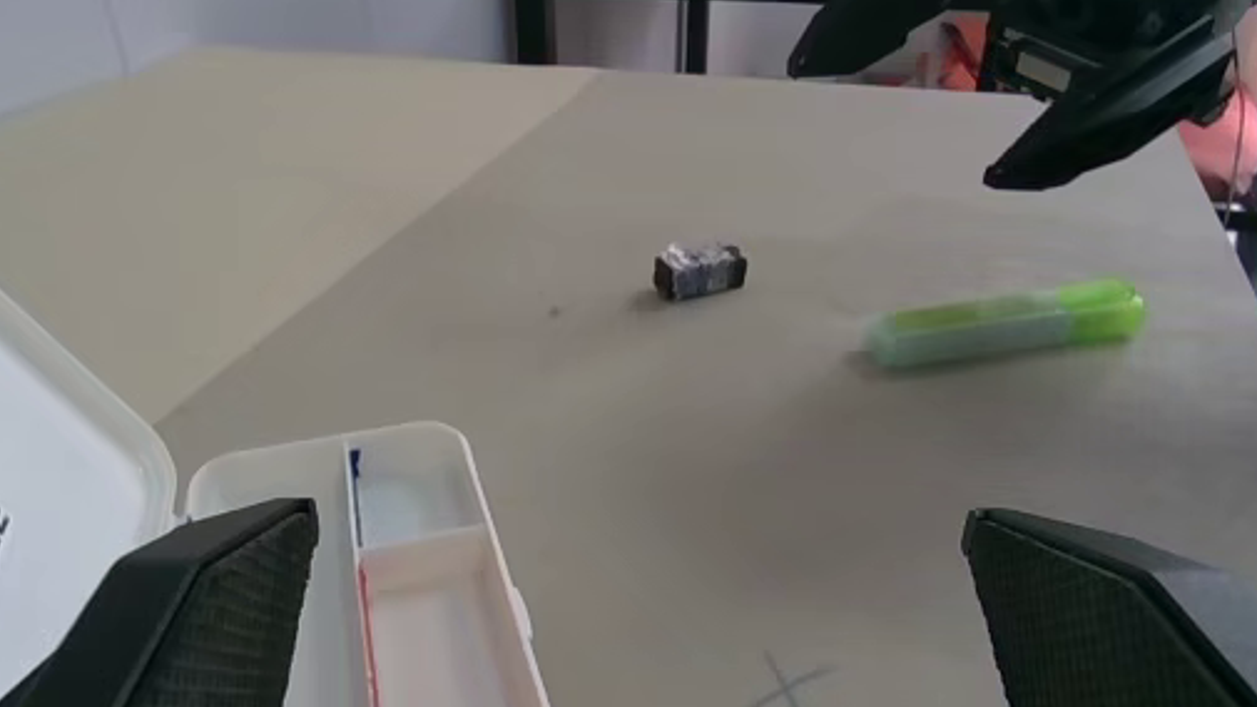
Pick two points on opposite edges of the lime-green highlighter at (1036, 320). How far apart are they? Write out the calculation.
Actual size: about 11.2 cm
Edge pixels: (864, 345), (1142, 306)
Size in pixels = sqrt((1142 - 864)^2 + (345 - 306)^2) = 281 px
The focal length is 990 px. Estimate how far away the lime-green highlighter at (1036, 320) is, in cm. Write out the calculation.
Depth = focal length * actual size / size in pixels = 990 * 11.2 / 281 = 39.5 cm
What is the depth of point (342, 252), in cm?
47.5
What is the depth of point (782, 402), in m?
0.342
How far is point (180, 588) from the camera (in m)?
0.072
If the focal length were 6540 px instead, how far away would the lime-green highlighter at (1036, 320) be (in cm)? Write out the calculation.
Depth = focal length * actual size / size in pixels = 6540 * 11.2 / 281 = 260.7 cm
